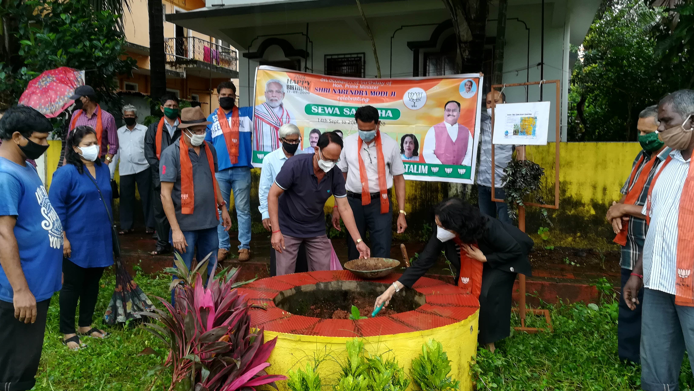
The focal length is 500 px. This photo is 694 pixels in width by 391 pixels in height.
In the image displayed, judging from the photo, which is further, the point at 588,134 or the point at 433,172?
the point at 588,134

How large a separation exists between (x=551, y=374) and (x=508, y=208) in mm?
1461

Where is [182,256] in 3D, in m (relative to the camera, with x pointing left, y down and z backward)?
(1.44, 0.53, -4.33)

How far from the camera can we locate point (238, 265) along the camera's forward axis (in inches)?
222

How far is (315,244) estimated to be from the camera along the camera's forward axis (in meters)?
4.24

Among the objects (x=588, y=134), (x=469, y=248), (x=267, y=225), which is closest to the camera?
(x=469, y=248)

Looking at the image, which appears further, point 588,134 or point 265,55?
point 588,134

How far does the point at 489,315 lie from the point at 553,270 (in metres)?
2.32

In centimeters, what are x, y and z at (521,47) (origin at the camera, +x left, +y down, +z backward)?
(-295, -251, -838)

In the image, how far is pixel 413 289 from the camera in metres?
3.55

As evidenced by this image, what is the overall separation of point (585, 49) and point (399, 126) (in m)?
13.4

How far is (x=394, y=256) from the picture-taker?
6129 mm

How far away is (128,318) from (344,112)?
3.25 m

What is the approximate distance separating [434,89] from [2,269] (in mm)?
4464

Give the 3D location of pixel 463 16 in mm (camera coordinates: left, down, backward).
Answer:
(-1360, -2080, -5773)

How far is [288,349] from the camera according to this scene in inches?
106

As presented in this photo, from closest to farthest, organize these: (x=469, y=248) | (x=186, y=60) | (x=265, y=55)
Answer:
(x=469, y=248), (x=265, y=55), (x=186, y=60)

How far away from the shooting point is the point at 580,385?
329cm

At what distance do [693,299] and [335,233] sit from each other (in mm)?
5119

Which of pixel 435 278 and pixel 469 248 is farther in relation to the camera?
pixel 435 278

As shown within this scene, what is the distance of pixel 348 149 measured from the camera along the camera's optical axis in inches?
184

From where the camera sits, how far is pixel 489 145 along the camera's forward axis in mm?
5660

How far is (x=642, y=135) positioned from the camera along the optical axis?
3.39 m
